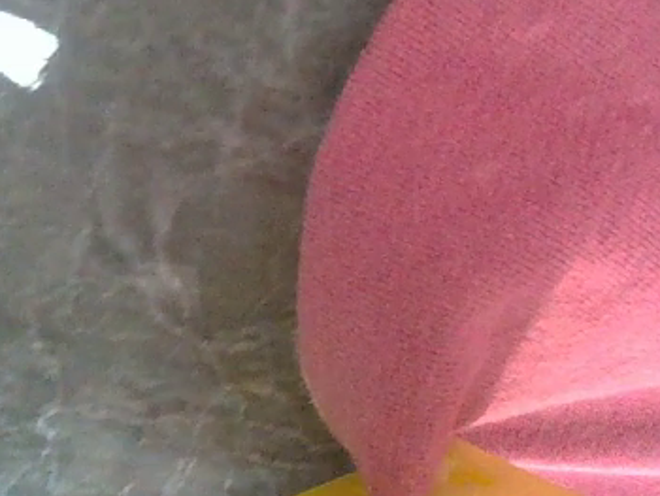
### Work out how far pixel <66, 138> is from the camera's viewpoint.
0.073 metres.

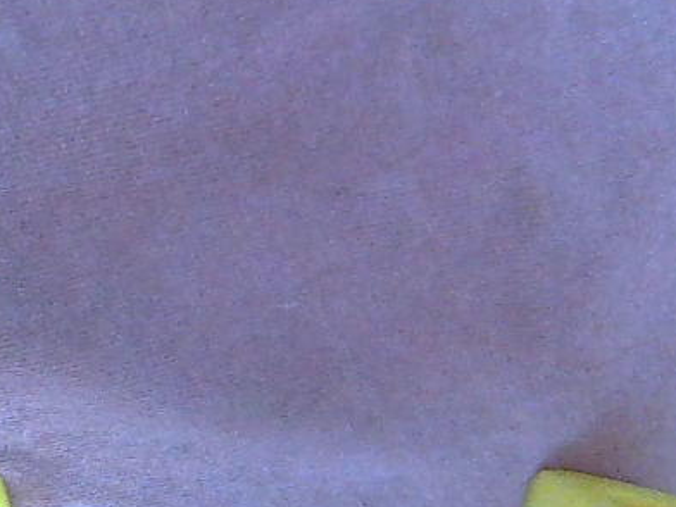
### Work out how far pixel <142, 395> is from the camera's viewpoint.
0.082 metres.

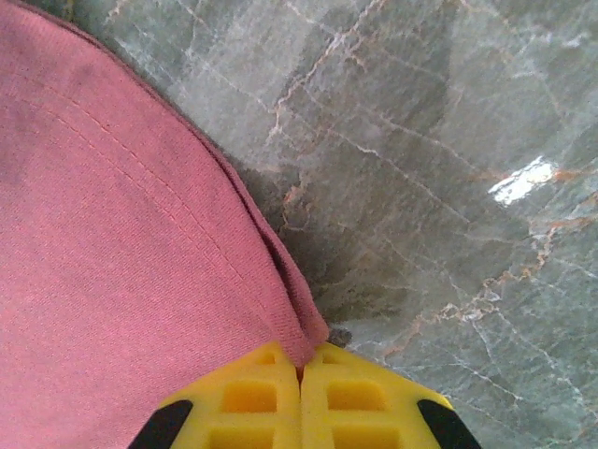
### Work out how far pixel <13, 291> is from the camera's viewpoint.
0.116 metres.

